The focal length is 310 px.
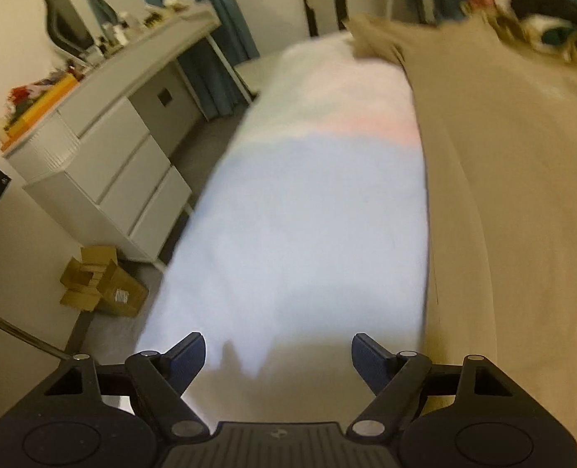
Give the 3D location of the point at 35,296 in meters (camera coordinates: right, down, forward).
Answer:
(-1.240, 0.270, 1.114)

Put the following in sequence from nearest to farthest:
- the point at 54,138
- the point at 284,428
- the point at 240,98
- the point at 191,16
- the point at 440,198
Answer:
the point at 284,428, the point at 440,198, the point at 54,138, the point at 191,16, the point at 240,98

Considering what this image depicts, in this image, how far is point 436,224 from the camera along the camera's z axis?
27.1 centimetres

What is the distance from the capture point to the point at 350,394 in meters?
0.215

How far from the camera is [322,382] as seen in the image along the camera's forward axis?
0.742 feet

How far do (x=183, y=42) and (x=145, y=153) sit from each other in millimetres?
543

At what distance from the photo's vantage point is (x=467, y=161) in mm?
309

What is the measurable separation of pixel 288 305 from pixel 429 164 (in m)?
0.218

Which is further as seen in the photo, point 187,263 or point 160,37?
point 160,37

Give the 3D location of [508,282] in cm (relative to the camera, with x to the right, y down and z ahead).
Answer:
(19.5, 3.7, 22.0)

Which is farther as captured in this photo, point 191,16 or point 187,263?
point 191,16

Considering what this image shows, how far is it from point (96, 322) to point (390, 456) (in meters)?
1.728

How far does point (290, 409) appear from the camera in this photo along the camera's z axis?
221 millimetres

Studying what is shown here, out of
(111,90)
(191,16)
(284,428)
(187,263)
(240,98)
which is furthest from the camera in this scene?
(240,98)

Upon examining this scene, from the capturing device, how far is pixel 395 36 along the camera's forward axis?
49.6 centimetres

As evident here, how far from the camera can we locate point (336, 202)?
12.98 inches

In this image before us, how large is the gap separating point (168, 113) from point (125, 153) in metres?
0.695

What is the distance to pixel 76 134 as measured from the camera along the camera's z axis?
2.827 ft

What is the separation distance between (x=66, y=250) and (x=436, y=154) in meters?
1.624

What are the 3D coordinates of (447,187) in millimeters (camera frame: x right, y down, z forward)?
(167, -53, 294)

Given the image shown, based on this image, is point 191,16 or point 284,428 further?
point 191,16

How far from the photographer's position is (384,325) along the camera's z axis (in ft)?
0.780

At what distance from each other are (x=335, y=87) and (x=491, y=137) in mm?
259
